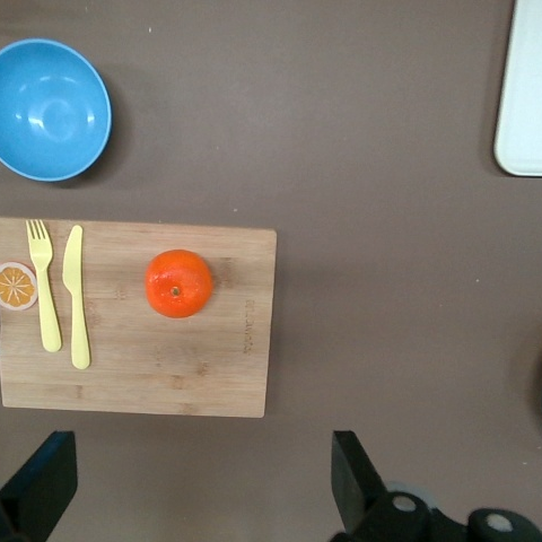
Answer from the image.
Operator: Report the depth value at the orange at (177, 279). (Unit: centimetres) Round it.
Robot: 46 centimetres.
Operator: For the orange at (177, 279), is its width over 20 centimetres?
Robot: Nope.
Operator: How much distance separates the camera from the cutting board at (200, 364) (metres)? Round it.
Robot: 0.54 metres.
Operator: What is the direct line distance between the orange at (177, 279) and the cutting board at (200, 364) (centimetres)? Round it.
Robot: 13 centimetres.
